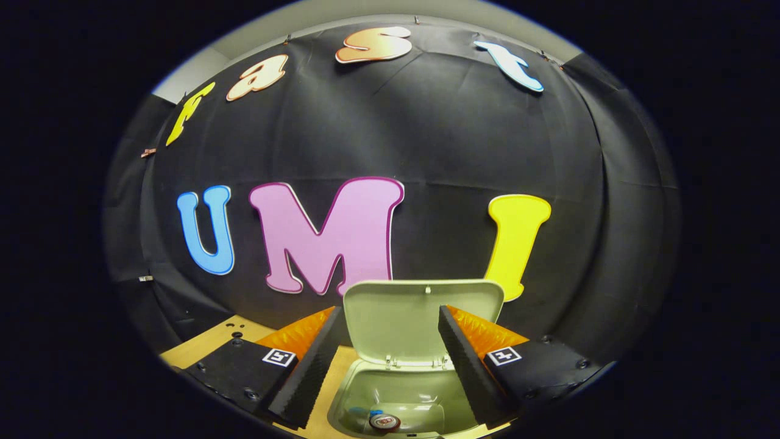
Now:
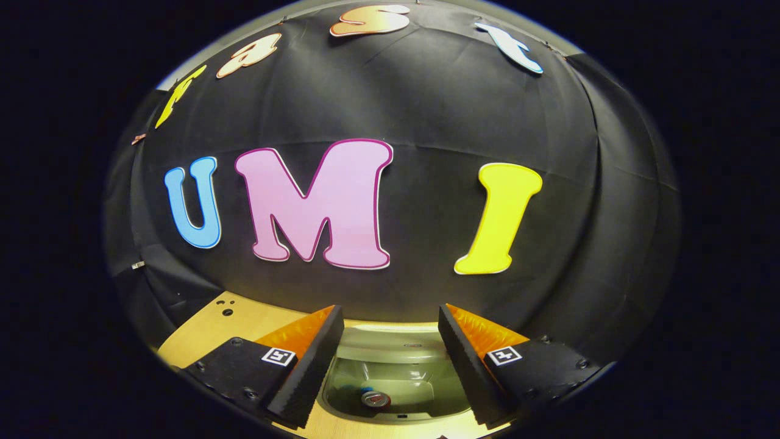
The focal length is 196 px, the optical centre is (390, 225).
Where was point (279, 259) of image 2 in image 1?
[292, 291]
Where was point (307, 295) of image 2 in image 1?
hidden
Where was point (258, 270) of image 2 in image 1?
[270, 299]
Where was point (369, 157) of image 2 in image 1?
[381, 196]
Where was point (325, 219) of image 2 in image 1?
[339, 256]
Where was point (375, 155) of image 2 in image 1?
[386, 194]
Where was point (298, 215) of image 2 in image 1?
[312, 251]
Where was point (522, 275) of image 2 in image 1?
[534, 300]
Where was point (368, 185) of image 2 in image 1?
[380, 224]
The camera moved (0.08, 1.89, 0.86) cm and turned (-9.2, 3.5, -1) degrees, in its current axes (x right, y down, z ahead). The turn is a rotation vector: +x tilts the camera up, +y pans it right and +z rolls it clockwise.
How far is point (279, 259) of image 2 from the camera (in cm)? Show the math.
Same point in image 1: (292, 291)
Lens distortion: too large to triangulate
Depth ≈ 43.1 cm
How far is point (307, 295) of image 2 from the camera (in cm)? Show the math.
Same point in image 1: hidden, so can't triangulate
Depth ≈ 50.9 cm
